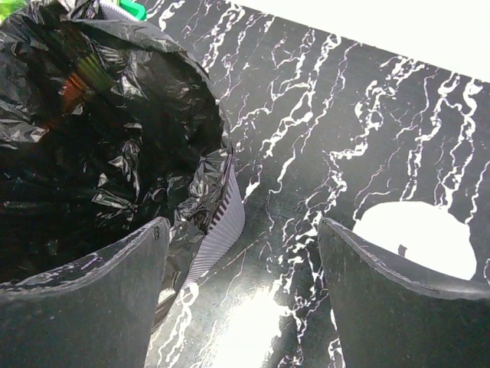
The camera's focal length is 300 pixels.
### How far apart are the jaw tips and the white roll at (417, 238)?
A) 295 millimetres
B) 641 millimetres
A)

